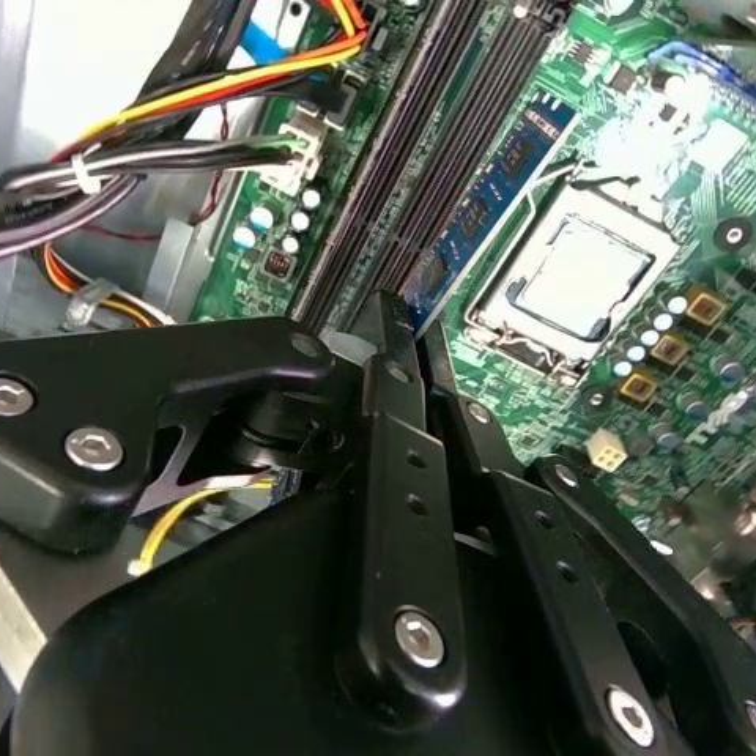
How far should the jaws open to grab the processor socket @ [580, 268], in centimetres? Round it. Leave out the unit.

7

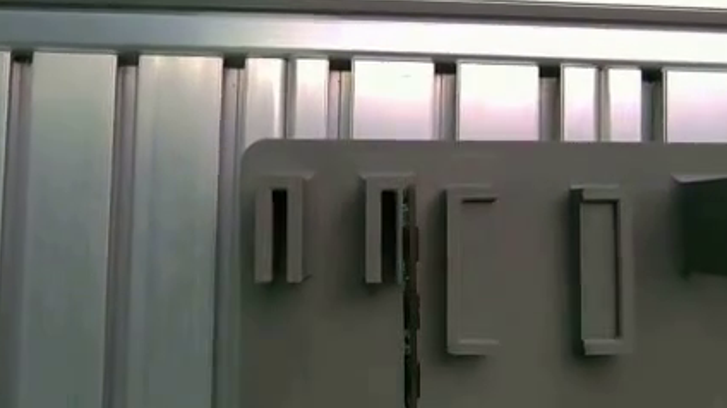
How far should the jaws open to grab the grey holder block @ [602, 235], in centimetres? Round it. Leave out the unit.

2

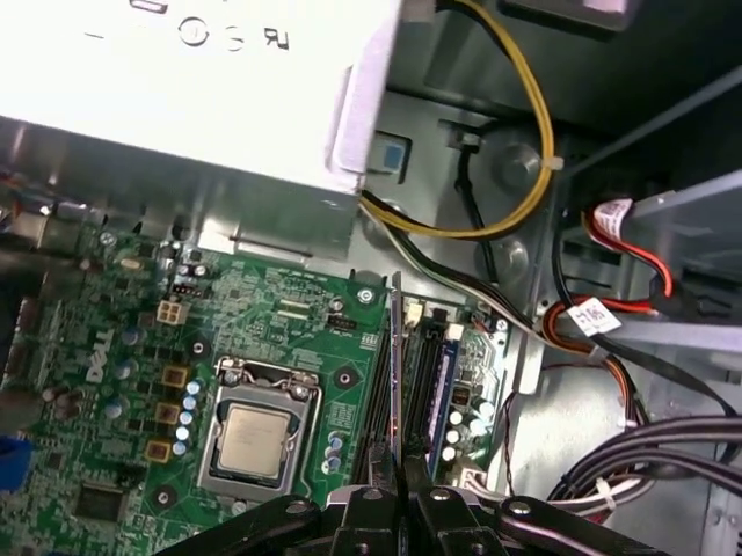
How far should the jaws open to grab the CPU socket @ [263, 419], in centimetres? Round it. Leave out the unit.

5

